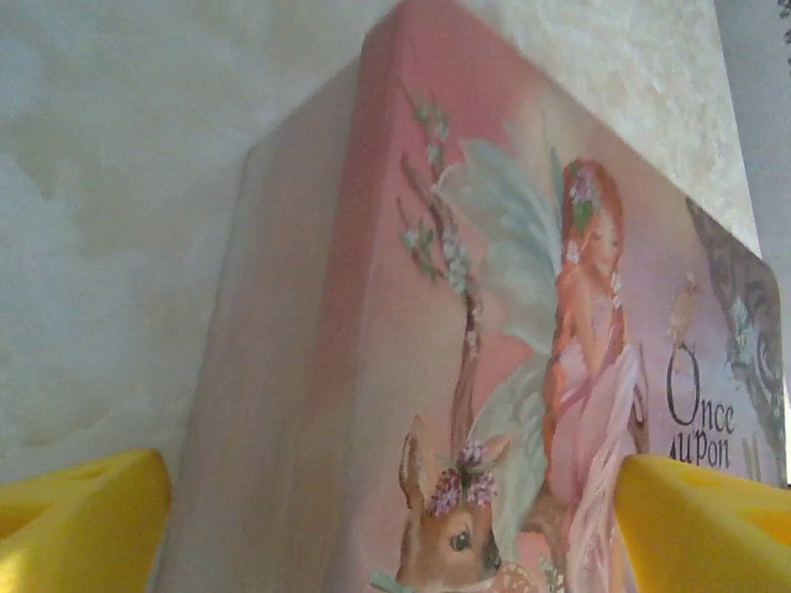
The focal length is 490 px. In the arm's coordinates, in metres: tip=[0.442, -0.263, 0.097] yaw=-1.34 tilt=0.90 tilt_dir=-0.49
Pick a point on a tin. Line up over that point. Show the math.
Tin: at (372, 370)
Spot straight below the gripper: (391, 478)
Error right in the picture ≈ -0.013 m
Error up in the picture ≈ 0.019 m
Picture right, in the arm's axes = (cos(yaw), sin(yaw)) = (cos(-1.34), sin(-1.34)) = (0.229, -0.973)
Picture up, in the arm's axes = (-sin(yaw), cos(yaw)) = (0.973, 0.229)
Move = error right × picture right + error up × picture up = -0.013 × (0.229, -0.973) + 0.019 × (0.973, 0.229) = (0.016, 0.017) m
Target = tip + move = (0.442, -0.263) + (0.016, 0.017) = (0.458, -0.246) m
Distance to move = √(0.016² + 0.017²) = 0.023 m
Lined up before moving (within 0.02 m)? 0.023 ≥ 0.02, so no
